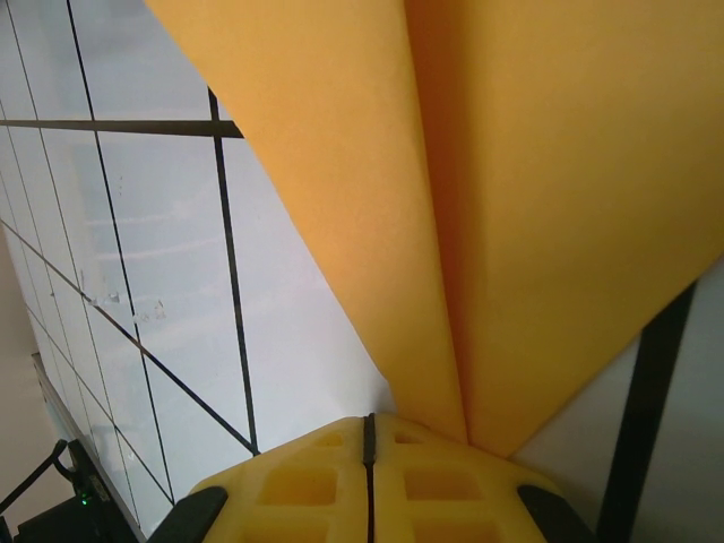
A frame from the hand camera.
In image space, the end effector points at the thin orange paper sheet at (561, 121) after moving up.
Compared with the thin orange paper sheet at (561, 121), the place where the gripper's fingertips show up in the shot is lower.
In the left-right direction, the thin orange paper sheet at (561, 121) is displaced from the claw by 2.3cm to the right.
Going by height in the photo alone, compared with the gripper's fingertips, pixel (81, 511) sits lower.
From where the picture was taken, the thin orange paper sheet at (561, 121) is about 5.6cm away.
